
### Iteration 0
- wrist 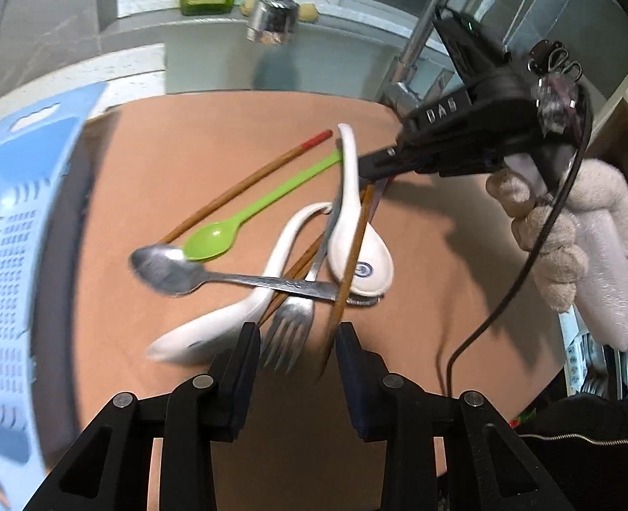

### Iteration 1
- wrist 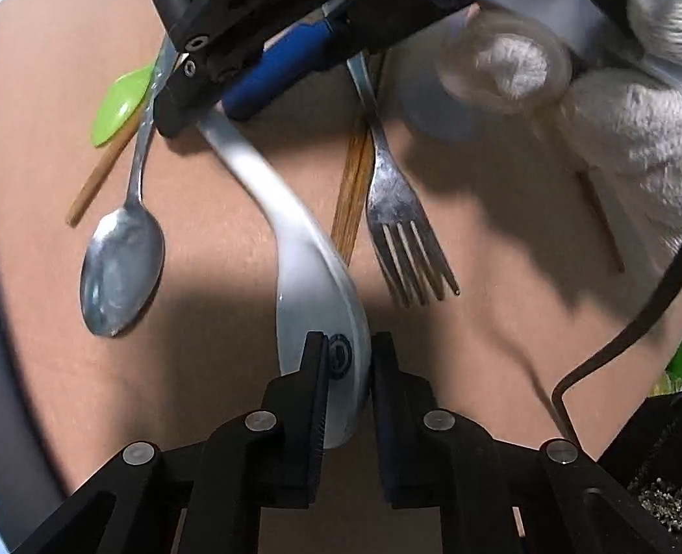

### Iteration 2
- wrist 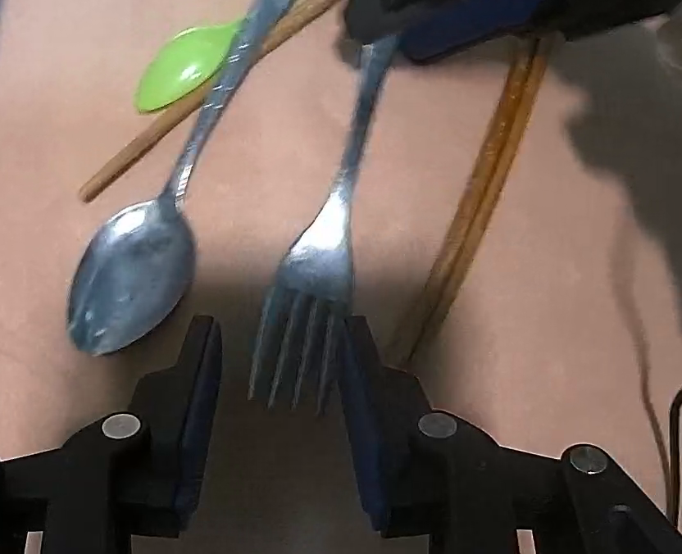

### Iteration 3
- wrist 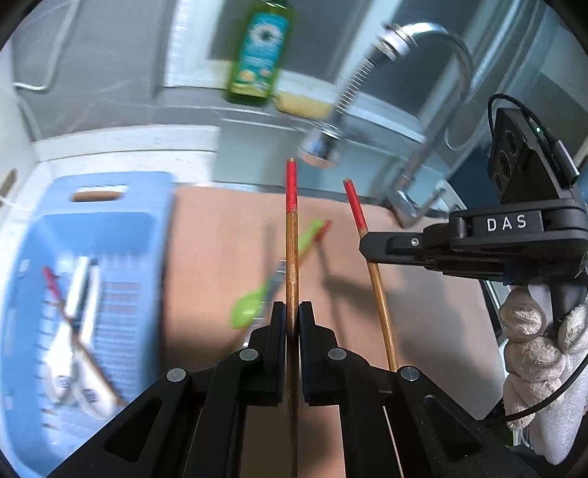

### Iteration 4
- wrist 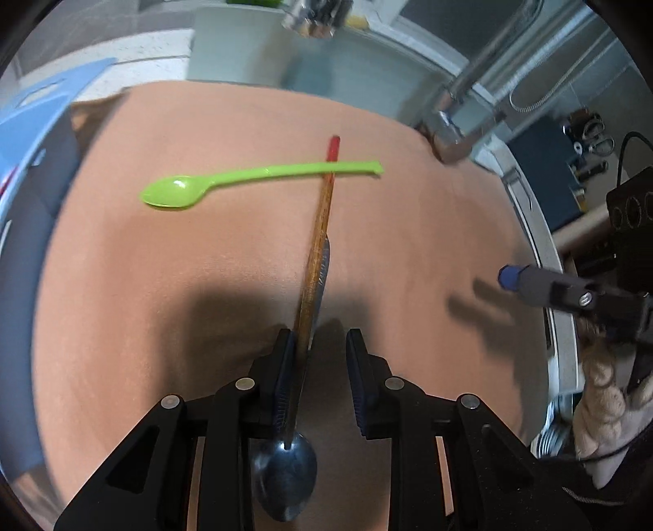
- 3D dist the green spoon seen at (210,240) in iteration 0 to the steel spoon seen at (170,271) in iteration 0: 1.4 in

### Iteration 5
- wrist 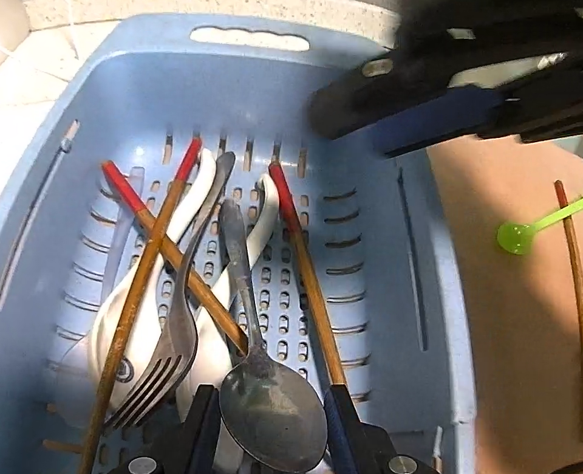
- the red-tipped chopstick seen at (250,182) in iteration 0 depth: 8.3 in
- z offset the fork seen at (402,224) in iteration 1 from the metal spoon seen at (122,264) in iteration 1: 1.1 in
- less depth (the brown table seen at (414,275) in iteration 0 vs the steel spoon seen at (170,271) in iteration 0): the steel spoon
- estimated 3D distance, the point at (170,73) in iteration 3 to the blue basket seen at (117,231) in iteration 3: 14.5 in
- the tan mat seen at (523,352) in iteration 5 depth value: 7.2 in
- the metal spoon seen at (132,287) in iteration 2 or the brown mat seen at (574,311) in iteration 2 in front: the metal spoon
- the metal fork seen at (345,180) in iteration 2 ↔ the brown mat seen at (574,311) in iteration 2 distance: 3.9 in
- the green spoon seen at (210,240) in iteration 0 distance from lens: 7.0 in
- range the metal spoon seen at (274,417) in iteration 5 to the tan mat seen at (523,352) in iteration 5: 6.4 in
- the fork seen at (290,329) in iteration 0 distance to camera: 6.7 in
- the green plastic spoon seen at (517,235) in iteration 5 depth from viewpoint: 8.8 in
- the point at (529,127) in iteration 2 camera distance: 7.5 in
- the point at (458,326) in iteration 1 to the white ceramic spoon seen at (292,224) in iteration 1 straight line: 2.9 in
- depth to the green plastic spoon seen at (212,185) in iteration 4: 5.6 in
